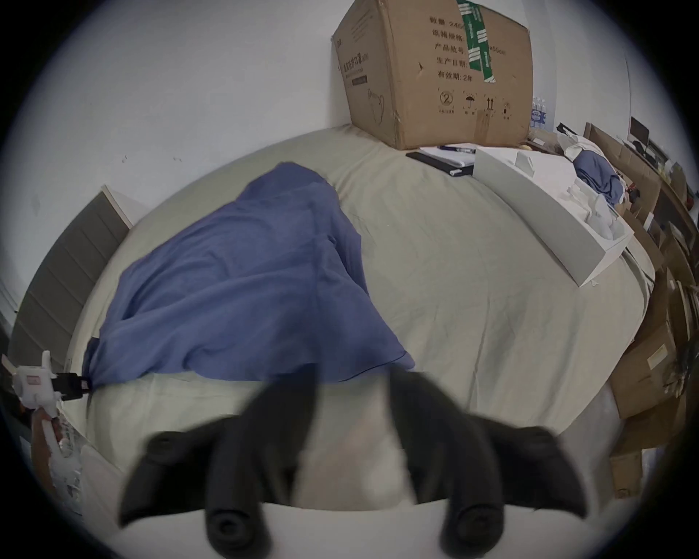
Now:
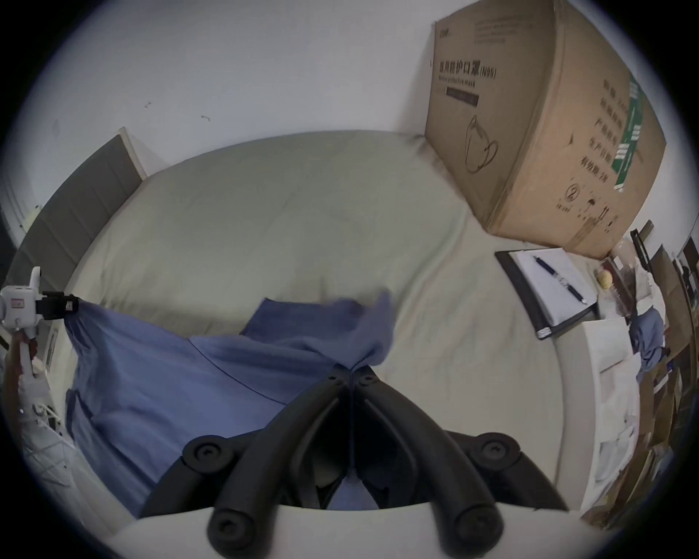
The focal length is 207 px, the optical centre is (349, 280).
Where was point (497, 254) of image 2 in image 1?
[407, 154]
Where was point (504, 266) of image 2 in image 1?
[413, 157]
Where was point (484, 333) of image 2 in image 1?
[401, 181]
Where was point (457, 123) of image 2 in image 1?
[363, 100]
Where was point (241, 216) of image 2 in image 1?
[228, 194]
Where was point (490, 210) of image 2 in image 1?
[395, 137]
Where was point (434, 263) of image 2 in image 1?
[358, 166]
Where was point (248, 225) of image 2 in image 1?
[234, 195]
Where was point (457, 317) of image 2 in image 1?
[378, 179]
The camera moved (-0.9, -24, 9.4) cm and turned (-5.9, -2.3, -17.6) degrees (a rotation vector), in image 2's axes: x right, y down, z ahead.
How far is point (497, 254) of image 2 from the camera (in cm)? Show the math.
In image 1: (407, 154)
Lens distortion: too large to triangulate
Depth ≈ 29.4 cm
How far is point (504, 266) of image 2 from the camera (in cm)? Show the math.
In image 1: (413, 157)
Lens distortion: too large to triangulate
Depth ≈ 27.9 cm
